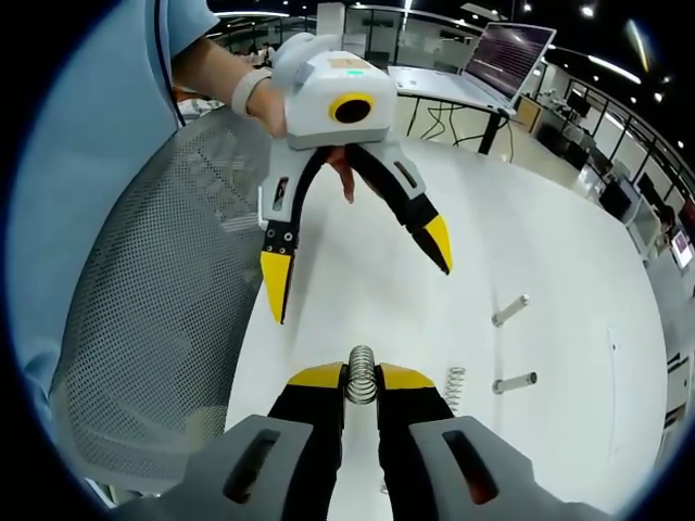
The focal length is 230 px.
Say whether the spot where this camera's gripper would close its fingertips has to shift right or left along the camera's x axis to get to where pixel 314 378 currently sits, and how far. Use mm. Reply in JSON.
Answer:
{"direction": "left", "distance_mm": 22}

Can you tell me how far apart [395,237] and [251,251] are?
0.186 meters

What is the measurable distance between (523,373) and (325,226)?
307 mm

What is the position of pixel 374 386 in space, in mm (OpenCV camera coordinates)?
(8, 58, 100)

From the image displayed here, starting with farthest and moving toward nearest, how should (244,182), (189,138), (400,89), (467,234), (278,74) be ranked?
1. (400,89)
2. (467,234)
3. (244,182)
4. (189,138)
5. (278,74)

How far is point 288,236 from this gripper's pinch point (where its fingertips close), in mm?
97

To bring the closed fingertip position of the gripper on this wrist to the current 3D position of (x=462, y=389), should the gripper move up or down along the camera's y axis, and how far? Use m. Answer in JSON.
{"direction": "down", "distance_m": 0.059}

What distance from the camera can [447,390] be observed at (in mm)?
186

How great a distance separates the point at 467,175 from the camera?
1.287ft

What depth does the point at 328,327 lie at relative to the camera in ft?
0.720

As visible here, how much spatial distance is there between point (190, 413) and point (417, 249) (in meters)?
0.323

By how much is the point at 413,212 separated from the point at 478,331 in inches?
5.99

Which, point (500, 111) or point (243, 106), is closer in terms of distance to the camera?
point (243, 106)

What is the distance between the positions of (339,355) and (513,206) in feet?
1.299

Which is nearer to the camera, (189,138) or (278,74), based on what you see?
(278,74)

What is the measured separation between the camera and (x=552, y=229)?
331 millimetres

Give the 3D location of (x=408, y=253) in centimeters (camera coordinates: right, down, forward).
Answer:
(6.3, -1.5, 27.4)

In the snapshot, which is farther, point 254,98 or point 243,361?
point 243,361

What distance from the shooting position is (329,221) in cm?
29.8

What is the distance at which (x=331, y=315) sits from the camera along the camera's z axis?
0.227m

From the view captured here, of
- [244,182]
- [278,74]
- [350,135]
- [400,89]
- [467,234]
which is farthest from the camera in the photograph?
[400,89]

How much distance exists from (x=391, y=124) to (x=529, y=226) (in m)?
0.341

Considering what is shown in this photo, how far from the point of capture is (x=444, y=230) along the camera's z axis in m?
0.177

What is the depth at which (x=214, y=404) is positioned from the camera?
0.182 metres

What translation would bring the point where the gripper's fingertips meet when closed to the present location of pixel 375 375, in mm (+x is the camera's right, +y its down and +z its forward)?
(5, -6, -18)

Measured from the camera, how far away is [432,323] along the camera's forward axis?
22.5 centimetres

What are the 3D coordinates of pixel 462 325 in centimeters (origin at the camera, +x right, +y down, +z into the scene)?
(11.4, 6.4, 22.5)
